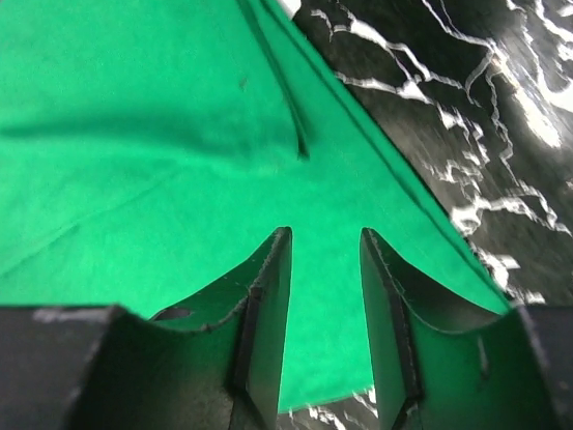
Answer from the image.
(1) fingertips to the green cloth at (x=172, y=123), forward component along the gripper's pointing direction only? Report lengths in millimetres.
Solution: Around 81 millimetres
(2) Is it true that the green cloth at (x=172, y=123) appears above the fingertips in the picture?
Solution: Yes
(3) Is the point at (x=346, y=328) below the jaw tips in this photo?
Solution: Yes
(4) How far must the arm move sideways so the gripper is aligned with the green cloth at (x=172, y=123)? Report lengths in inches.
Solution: Left 3.2 inches
